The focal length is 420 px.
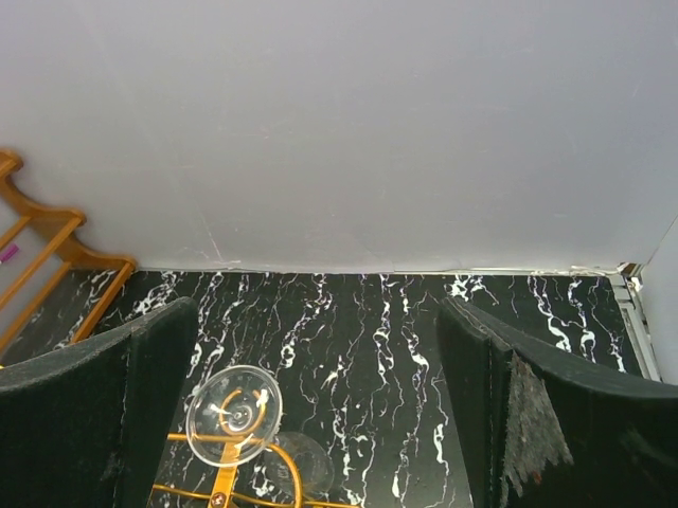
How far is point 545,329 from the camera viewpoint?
661 millimetres

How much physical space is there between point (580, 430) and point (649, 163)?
66.8 cm

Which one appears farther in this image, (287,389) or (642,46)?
(287,389)

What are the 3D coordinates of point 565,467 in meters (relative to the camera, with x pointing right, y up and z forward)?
(0.039, -0.036, 0.071)

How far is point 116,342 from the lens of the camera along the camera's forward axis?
0.312ft

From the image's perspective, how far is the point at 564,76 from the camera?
0.513 meters

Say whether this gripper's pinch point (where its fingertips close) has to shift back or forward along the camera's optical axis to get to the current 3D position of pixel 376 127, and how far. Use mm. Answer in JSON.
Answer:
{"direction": "forward", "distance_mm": 452}

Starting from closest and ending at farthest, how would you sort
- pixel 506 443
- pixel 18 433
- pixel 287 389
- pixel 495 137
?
pixel 18 433, pixel 506 443, pixel 495 137, pixel 287 389

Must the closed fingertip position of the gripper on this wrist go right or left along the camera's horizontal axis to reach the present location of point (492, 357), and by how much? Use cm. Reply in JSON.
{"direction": "right", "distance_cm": 4.5}

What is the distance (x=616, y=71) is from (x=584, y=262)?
340mm

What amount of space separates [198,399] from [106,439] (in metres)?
0.225

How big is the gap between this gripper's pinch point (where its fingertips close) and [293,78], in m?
0.496

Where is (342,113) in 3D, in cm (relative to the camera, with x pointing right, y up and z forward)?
(0.4, 20.6, 59.4)

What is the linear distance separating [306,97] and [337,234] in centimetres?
25.8

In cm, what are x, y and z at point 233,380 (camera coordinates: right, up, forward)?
(-7.7, -8.9, 30.3)

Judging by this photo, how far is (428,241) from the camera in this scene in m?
0.744

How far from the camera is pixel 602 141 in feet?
1.853

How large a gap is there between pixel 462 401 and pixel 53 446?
10.1 centimetres

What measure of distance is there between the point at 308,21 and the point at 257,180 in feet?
0.880

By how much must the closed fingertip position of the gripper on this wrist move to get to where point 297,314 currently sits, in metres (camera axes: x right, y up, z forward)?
(-0.069, -0.086, 0.603)

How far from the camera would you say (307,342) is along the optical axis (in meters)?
0.712

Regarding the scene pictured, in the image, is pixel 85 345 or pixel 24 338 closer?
pixel 85 345

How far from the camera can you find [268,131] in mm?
631

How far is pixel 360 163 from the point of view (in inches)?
25.56

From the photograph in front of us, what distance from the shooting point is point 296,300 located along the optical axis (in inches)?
30.51

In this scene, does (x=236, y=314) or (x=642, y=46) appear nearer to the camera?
(x=642, y=46)

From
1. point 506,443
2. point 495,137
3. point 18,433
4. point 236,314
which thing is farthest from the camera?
point 236,314
